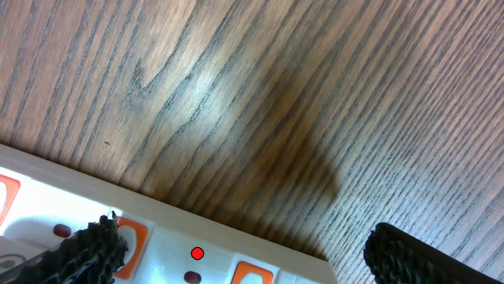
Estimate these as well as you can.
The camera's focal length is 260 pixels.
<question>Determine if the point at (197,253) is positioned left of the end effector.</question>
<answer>Yes</answer>
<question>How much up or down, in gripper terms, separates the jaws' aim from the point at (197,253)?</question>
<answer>Down 12 mm</answer>
